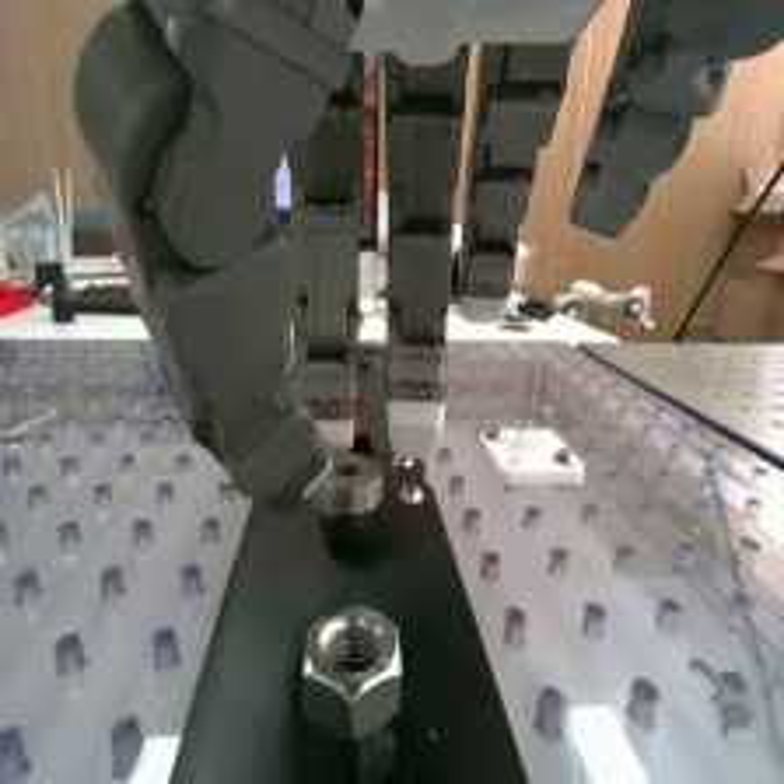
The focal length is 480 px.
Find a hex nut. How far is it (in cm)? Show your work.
Pixel: (362, 684)
Opposite edges: (302, 673), (400, 673)
Size in the image = 400 − 302 = 98 px
Actual size ≈ 1.8 cm
Depth = focal length × actual size / size in the image = 480 × 1.8 / 98 = 8.8 cm
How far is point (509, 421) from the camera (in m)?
0.268
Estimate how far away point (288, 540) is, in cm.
15.0
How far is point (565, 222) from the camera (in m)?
2.603
